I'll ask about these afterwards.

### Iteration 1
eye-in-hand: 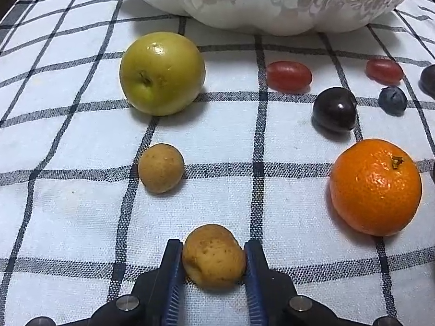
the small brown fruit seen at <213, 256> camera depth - 10.2 centimetres.

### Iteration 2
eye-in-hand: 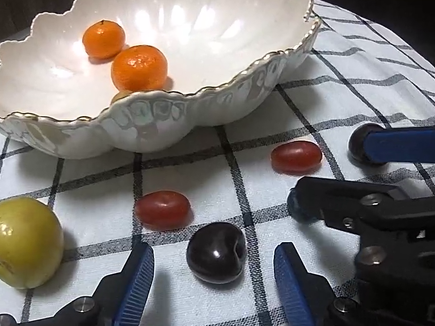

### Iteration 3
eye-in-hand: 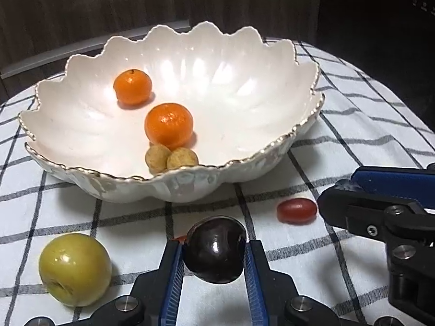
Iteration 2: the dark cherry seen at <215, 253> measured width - 2.6 centimetres.
